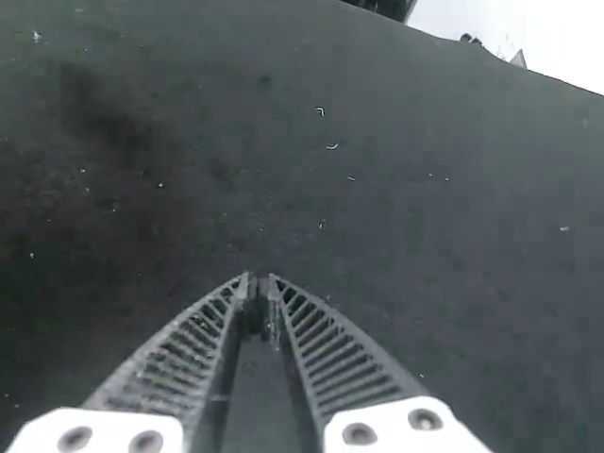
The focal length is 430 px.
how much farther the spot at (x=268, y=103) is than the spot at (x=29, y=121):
45 millimetres.
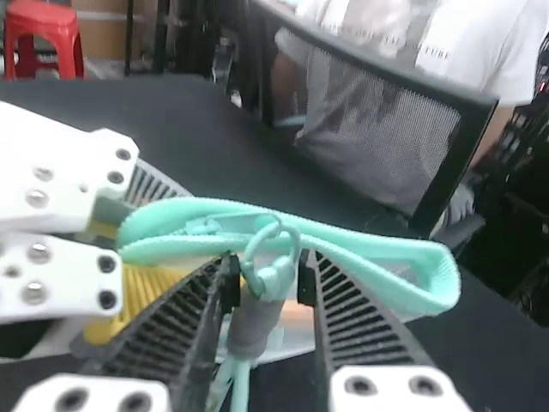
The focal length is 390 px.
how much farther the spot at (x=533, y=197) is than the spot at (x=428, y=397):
1244 millimetres.
